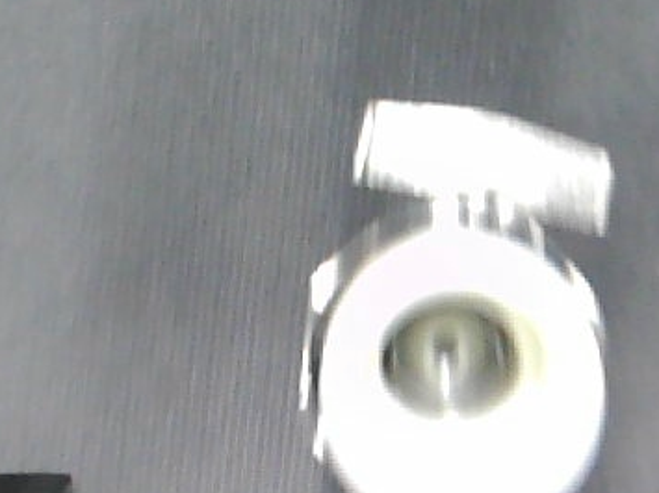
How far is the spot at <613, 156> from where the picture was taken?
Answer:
8.9 inches
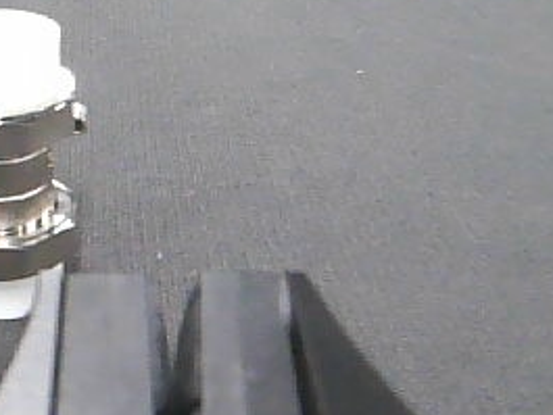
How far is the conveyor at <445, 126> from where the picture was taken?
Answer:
19.7 inches
